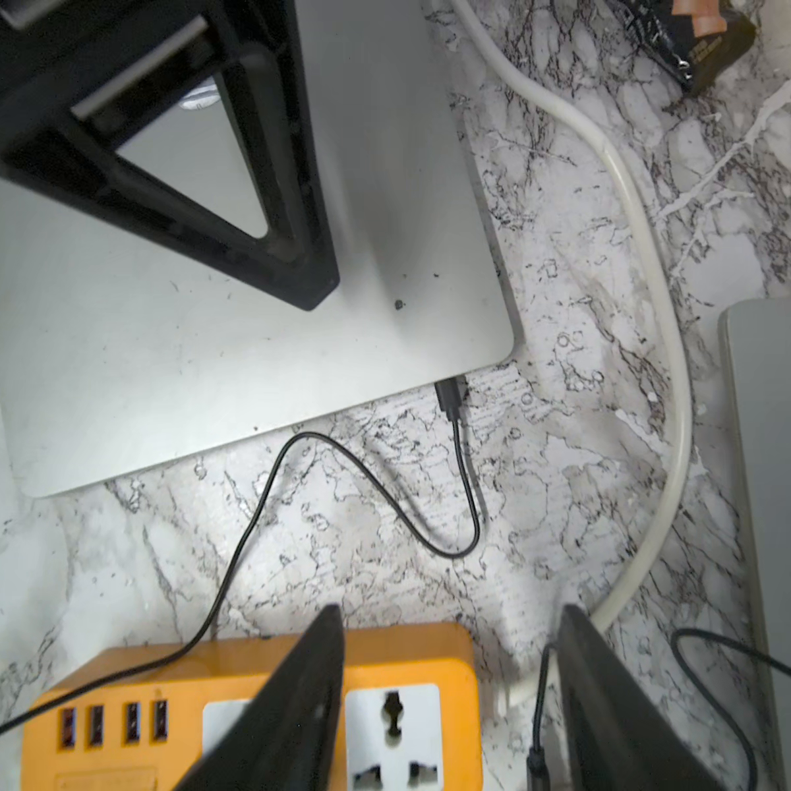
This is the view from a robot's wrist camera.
How far past the fingertips, in the pointing direction, is the small black charger plug located at <451, 397>? 4.1 in
